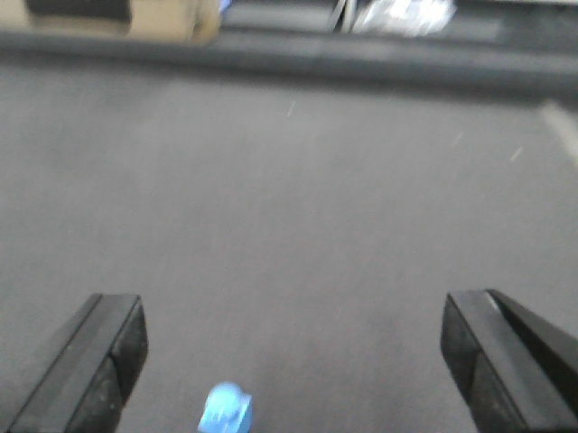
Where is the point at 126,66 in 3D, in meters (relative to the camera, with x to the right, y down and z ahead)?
(-0.367, -0.310, 1.020)

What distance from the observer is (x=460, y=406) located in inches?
15.74

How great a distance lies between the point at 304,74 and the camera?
3.116 ft

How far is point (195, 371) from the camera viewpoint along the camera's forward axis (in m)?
0.427

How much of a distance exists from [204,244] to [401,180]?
0.310m

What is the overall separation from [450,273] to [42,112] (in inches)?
30.09

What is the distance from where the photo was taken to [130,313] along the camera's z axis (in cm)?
10.7

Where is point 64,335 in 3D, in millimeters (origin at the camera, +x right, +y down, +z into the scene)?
(-49, 29, 98)

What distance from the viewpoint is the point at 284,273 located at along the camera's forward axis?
0.525 m

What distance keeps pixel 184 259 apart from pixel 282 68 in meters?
0.551

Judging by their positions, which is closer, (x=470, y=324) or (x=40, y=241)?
(x=470, y=324)

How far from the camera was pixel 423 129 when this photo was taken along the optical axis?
797 mm

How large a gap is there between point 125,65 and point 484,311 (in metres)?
1.059

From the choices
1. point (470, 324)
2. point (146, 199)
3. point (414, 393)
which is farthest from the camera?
point (146, 199)

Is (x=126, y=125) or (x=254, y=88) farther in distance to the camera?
(x=254, y=88)

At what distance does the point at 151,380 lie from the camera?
42.1 centimetres

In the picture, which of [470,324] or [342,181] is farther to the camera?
[342,181]

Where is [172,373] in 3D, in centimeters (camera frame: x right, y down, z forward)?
(-11.1, 16.2, 42.7)

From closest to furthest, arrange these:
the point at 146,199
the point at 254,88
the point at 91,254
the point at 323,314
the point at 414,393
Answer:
the point at 414,393 < the point at 323,314 < the point at 91,254 < the point at 146,199 < the point at 254,88

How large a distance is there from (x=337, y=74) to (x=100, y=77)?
512 mm

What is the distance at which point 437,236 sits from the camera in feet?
1.905

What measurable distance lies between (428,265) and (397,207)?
11.0cm

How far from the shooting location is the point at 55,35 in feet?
3.262
